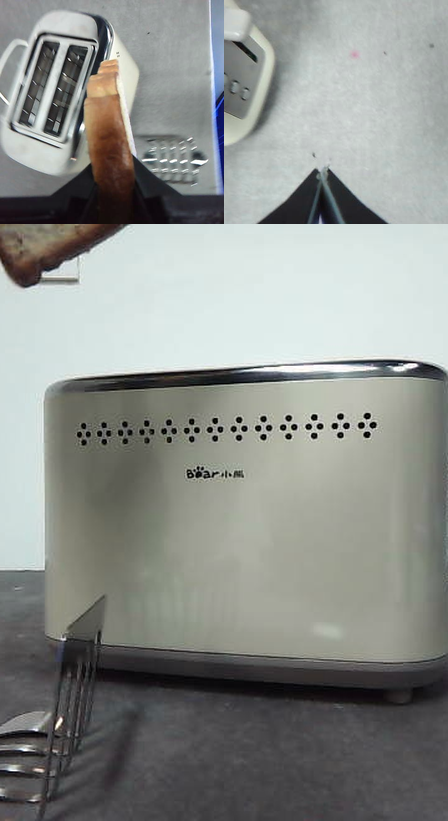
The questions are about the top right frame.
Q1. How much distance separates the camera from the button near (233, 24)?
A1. 22.7 centimetres.

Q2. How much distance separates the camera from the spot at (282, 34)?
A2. 38.3 centimetres.

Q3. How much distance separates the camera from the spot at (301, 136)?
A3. 33.7 centimetres.

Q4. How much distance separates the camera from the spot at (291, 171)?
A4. 32.8 centimetres.

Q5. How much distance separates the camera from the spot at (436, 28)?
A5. 33.7 centimetres.

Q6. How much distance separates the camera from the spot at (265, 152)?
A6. 34.2 centimetres.

